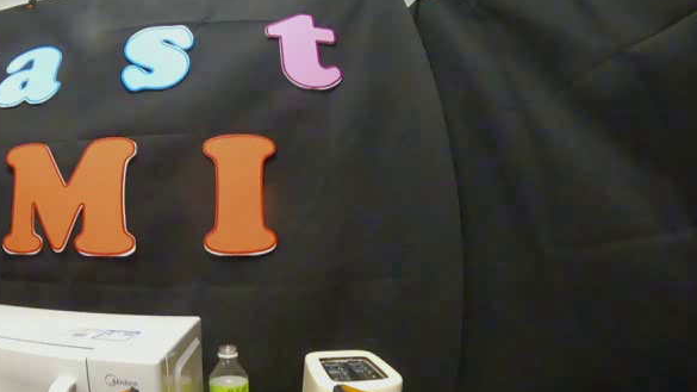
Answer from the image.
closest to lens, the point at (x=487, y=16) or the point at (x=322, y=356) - The point at (x=322, y=356).
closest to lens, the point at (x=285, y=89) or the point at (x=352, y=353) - The point at (x=352, y=353).
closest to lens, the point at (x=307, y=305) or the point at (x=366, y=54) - The point at (x=307, y=305).
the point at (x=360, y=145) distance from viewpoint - 87.1 cm.
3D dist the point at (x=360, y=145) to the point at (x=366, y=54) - 30.0 cm.
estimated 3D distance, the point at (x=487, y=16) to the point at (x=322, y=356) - 98.7 cm.
